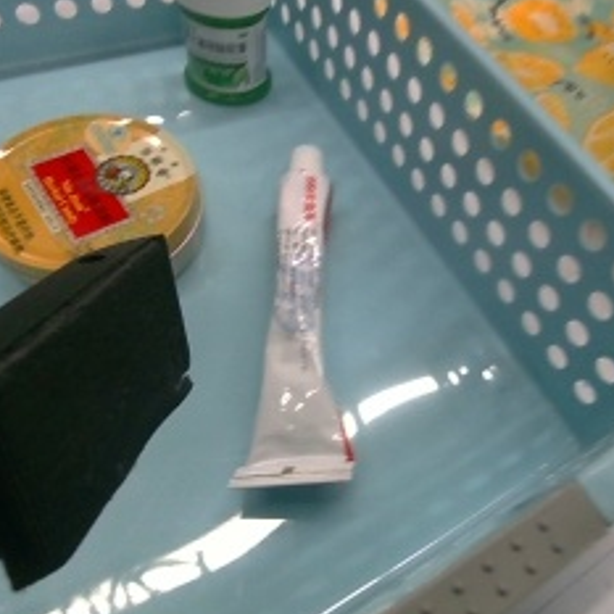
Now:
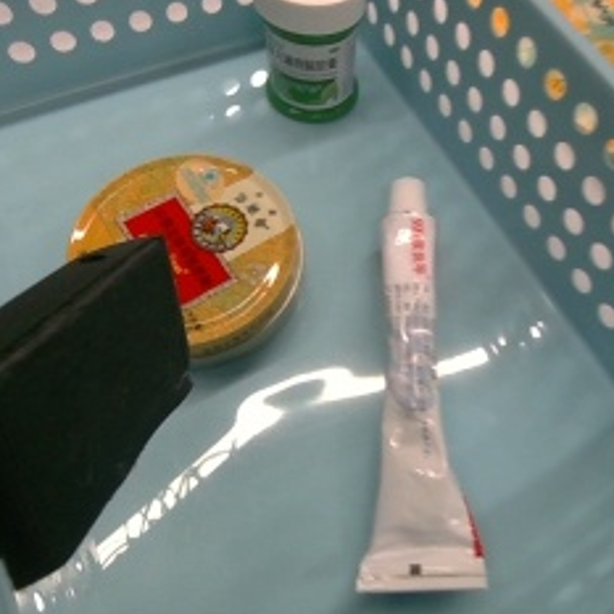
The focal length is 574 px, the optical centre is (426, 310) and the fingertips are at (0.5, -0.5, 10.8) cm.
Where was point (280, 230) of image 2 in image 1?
[181, 179]
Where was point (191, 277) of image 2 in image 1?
[92, 214]
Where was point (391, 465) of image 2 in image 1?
[271, 381]
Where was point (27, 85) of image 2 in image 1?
out of view
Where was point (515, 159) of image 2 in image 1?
[421, 151]
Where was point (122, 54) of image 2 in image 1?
[47, 38]
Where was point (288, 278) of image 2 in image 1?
[185, 218]
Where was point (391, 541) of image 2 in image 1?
[269, 449]
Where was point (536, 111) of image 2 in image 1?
[435, 104]
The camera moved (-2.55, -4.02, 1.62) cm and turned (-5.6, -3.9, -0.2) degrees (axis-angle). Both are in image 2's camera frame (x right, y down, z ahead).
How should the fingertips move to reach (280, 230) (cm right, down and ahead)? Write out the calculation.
Same point in image 1: (181, 179)
Lens distortion: small
Corrected for the turn = (181, 179) rotated by (5.6, 3.9, 0.2) degrees = (221, 122)
Shift in y = 122 − 230 = -108 px
Pixels from centre = 122 − 310 = -188 px
Depth = (focal length × move down − pixels from centre × move ahead) ÷ shift = (574 × (-4.02) − (-188) × 1.62) ÷ (-108) = (-2307.48 − (-304.56)) ÷ (-108) = -2002.92 ÷ (-108) = 18.5 cm
Right of the camera = (x − centre x) × depth ÷ focal length = (280 − 426) × 18.5 ÷ 574 = -4.7 cm
Down from the camera = (y − centre y) × depth ÷ focal length = (230 − 310) × 18.5 ÷ 574 = -2.6 cm
From the fingertips = (right, down, depth) − fingertips = (-4.7, -2.6, 18.5) − (0.5, -0.5, 10.8) = (-5.2, -2.1, 7.7) cm
Would closing now pinch that exact spot? no
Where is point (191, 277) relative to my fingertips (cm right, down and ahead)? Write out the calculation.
Same point in image 1: (92, 214)
Lens distortion: small
Corrected for the turn = (92, 214) rotated by (5.6, 3.9, 0.2) degrees = (136, 159)
Shift in y = 159 − 277 = -118 px
Pixels from centre = 159 − 310 = -151 px
Depth = (focal length × move down − pixels from centre × move ahead) ÷ shift = (574 × (-4.02) − (-151) × 1.62) ÷ (-118) = (-2307.48 − (-244.62)) ÷ (-118) = -2062.86 ÷ (-118) = 17.5 cm
Right of the camera = (x − centre x) × depth ÷ focal length = (191 − 426) × 17.5 ÷ 574 = -7.2 cm
Down from the camera = (y − centre y) × depth ÷ focal length = (277 − 310) × 17.5 ÷ 574 = -1.0 cm
From the fingertips = (right, down, depth) − fingertips = (-7.2, -1.0, 17.5) − (0.5, -0.5, 10.8) = (-7.7, -0.5, 6.7) cm
Would closing now pinch that exact spot? no
